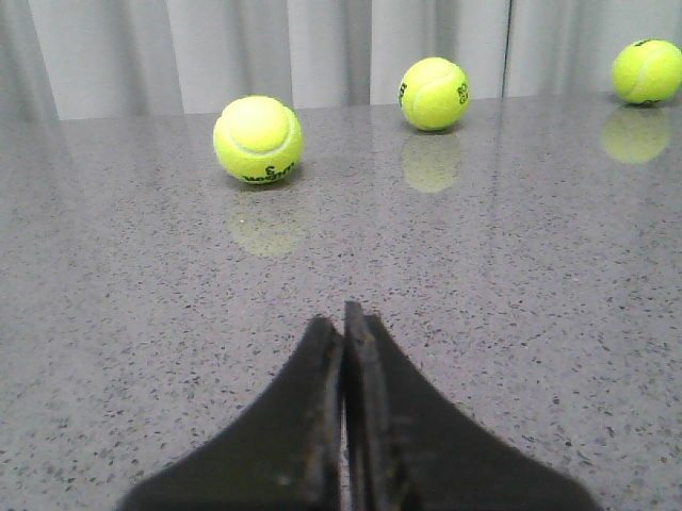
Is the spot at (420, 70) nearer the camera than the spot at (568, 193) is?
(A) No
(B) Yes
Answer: (A) No
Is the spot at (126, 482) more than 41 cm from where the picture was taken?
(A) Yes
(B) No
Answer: (B) No
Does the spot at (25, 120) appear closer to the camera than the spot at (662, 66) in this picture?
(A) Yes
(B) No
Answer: (B) No
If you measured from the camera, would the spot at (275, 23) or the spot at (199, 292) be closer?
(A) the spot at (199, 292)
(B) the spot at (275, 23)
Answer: (A) the spot at (199, 292)
